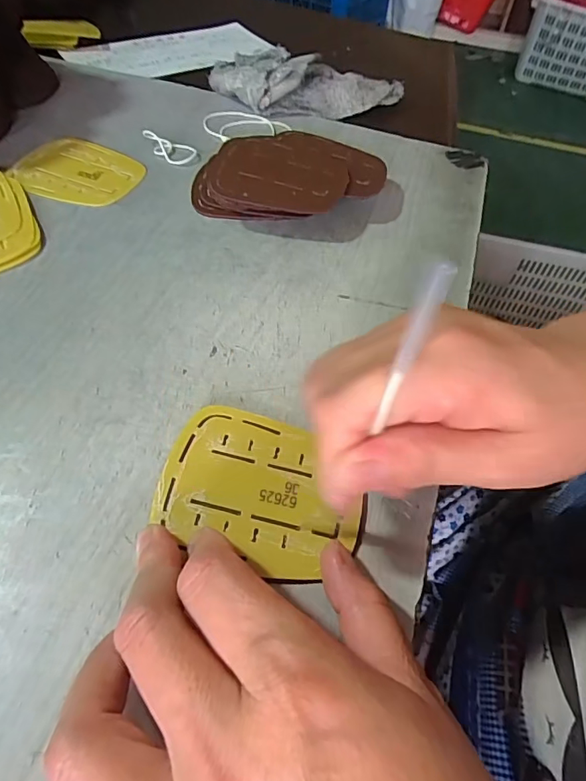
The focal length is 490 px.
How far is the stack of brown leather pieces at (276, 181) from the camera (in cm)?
34.0
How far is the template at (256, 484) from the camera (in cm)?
21.1
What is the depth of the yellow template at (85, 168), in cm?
34.9
